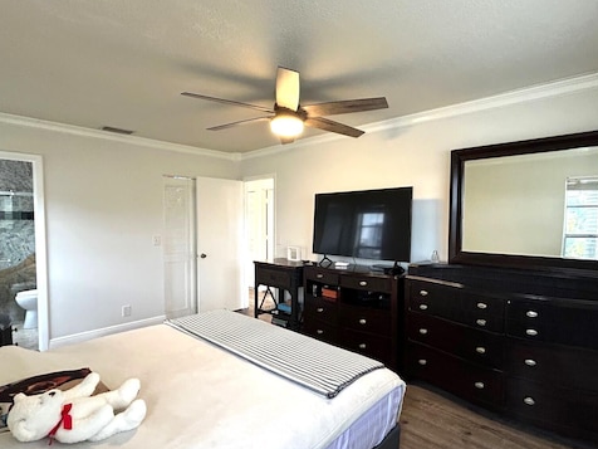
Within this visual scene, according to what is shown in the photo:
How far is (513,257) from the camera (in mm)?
2696

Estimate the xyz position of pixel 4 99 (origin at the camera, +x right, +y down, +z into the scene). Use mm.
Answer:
(-2569, -1078, 3164)

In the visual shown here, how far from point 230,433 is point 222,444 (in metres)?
0.06

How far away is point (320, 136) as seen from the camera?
420 cm

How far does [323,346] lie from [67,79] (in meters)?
2.67

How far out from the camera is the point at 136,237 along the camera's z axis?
4474mm

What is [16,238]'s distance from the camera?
13.6 ft

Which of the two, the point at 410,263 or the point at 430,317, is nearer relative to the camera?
the point at 430,317

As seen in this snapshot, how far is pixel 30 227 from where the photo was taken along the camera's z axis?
4.11m

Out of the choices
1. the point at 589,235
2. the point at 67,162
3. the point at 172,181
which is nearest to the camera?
the point at 589,235

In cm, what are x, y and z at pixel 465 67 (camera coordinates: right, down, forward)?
(113, -106, 234)

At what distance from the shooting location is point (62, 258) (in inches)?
154

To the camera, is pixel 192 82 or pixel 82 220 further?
pixel 82 220

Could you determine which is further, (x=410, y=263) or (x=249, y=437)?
(x=410, y=263)

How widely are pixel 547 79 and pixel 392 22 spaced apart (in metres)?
1.50

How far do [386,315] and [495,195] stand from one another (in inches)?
54.5

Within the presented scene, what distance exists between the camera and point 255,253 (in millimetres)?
7246

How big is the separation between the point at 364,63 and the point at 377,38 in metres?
0.31

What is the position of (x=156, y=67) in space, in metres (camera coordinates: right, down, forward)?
(-0.95, -1.05, 2.41)

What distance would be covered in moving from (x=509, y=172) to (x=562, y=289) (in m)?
0.98

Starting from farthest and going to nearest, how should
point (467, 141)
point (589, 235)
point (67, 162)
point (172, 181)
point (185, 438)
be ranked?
point (172, 181) → point (67, 162) → point (467, 141) → point (589, 235) → point (185, 438)

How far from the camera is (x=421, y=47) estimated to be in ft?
6.84

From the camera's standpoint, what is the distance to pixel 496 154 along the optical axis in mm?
2813
